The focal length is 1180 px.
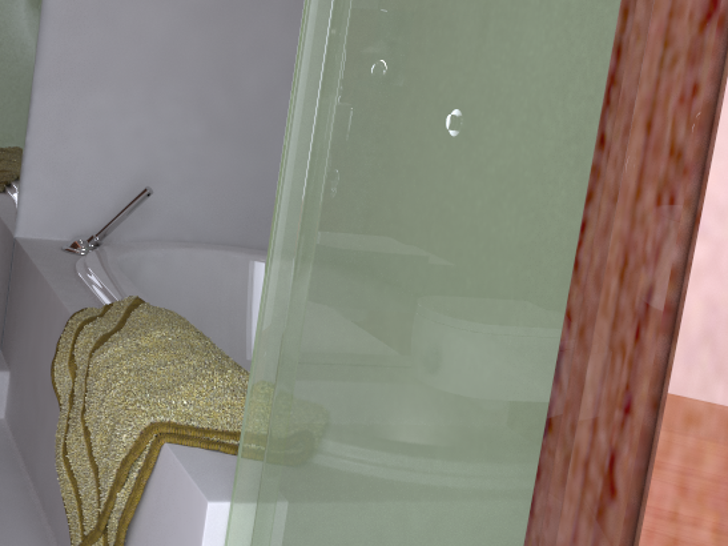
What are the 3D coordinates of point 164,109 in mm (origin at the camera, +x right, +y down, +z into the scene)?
(-563, -459, 3278)

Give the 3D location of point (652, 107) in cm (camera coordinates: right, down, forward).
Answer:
(18, -10, 74)

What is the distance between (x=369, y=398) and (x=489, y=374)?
25cm

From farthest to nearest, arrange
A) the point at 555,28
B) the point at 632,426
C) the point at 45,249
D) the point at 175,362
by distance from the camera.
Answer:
the point at 45,249, the point at 175,362, the point at 555,28, the point at 632,426

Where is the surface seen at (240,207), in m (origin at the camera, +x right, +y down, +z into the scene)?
(-0.36, -0.19, 3.44)

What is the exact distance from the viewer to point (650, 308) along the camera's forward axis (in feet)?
2.41

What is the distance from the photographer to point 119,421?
1.96 meters

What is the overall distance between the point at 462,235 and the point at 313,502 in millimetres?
453

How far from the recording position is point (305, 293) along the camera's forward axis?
1.53 metres

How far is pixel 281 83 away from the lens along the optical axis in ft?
11.2

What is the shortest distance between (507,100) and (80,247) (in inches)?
85.3

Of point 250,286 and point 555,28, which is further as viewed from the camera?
point 250,286

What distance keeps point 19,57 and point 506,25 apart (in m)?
2.22

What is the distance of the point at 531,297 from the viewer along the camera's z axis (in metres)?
1.07

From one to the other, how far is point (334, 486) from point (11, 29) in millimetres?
2050

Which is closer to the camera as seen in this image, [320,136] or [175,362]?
[320,136]

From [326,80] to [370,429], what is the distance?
0.46 metres

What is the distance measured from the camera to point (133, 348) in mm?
2156

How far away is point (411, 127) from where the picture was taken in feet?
4.25

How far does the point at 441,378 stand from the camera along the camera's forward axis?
121 centimetres

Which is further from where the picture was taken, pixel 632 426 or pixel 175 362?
pixel 175 362

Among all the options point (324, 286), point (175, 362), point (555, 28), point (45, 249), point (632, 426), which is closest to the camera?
point (632, 426)

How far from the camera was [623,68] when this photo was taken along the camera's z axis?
82 cm
